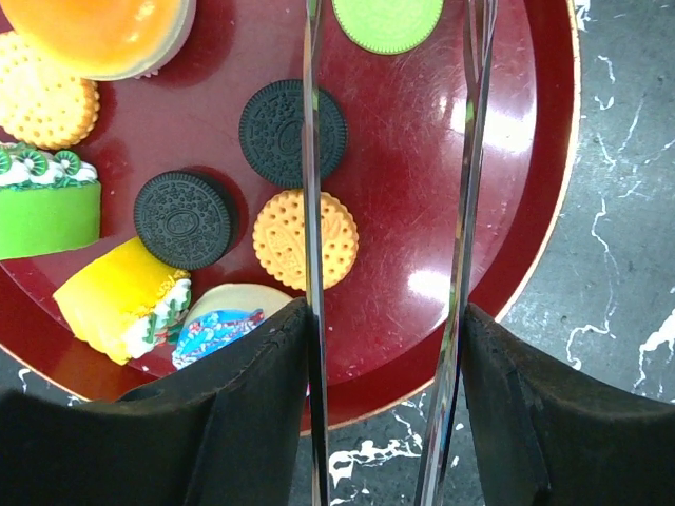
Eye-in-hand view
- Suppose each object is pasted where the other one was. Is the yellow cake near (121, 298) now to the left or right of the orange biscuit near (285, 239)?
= right
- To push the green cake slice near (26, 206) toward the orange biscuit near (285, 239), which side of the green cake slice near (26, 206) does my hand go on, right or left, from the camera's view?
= left
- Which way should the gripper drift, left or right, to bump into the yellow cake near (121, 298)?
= left
